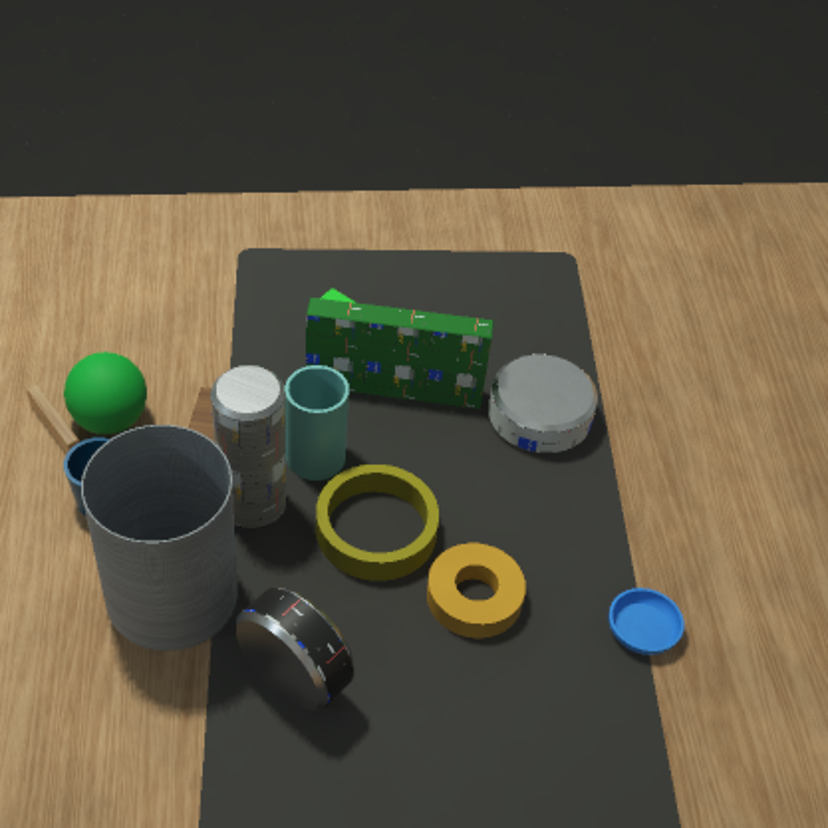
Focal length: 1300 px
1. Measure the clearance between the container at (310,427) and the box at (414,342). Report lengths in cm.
5.1
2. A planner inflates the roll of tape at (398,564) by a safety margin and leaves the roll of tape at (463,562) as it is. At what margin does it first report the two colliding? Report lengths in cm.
1.1
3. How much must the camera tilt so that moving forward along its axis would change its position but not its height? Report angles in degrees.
48
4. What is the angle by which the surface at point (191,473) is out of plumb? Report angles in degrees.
0
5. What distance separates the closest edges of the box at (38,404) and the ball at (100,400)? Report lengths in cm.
0.7
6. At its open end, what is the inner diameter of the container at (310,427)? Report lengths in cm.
4.4
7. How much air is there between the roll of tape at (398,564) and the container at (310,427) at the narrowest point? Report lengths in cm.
1.6
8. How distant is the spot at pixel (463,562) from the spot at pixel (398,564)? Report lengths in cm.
4.8
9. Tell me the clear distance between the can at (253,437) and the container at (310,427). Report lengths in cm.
1.8
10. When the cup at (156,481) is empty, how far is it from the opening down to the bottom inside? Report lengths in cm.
13.1
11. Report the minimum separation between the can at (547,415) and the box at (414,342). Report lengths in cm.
0.6
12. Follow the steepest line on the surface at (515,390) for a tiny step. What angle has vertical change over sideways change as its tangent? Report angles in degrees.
0
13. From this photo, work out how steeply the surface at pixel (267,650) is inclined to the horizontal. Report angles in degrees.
90
